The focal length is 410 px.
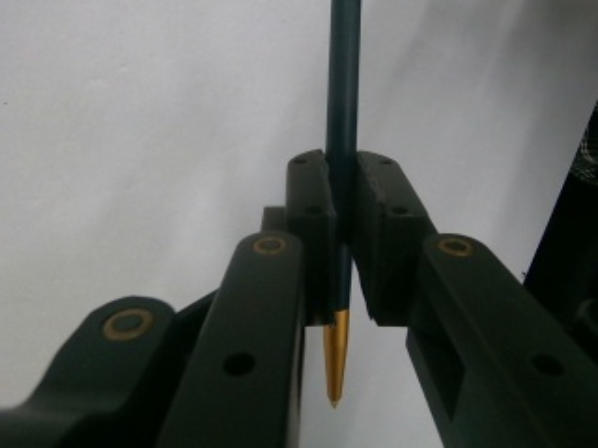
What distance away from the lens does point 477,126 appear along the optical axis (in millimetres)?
194

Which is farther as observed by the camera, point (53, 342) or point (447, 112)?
point (447, 112)

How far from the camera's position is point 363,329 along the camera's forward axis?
170 mm

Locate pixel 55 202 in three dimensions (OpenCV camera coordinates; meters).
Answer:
(-0.081, -0.007, 0.137)

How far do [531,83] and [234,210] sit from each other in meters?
0.17

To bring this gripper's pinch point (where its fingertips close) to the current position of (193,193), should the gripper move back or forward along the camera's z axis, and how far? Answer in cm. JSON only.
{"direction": "forward", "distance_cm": 4.4}

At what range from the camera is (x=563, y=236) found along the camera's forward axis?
0.745ft

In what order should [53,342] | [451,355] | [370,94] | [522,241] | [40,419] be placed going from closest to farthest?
1. [40,419]
2. [451,355]
3. [53,342]
4. [370,94]
5. [522,241]

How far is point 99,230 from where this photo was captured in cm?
14.1

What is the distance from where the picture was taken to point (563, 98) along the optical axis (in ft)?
0.71

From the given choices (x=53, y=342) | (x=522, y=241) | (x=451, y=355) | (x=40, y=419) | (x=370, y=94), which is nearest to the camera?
(x=40, y=419)

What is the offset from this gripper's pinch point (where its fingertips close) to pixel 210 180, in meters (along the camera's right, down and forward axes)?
(-0.042, -0.012, 0.046)

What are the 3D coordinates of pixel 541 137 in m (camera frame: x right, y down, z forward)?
(0.128, -0.046, 0.208)

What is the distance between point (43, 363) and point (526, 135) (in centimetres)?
23.1

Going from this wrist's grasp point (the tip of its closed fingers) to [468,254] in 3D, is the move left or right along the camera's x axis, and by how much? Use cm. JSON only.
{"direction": "right", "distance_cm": 2.3}

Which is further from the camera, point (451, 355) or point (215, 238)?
point (215, 238)

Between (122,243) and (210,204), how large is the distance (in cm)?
3.3

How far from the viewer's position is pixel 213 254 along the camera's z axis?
0.15 meters

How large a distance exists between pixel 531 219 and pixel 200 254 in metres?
0.16

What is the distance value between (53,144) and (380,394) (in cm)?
15.6

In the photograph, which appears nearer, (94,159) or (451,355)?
(451,355)

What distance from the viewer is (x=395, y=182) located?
0.10 meters

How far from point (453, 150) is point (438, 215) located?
0.108ft

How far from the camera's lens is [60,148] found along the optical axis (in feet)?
0.46

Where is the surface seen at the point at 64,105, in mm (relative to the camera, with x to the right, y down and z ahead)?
(-79, -40, 140)

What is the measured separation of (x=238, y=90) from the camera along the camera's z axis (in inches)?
6.25

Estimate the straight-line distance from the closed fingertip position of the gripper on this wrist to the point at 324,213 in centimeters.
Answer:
2.1
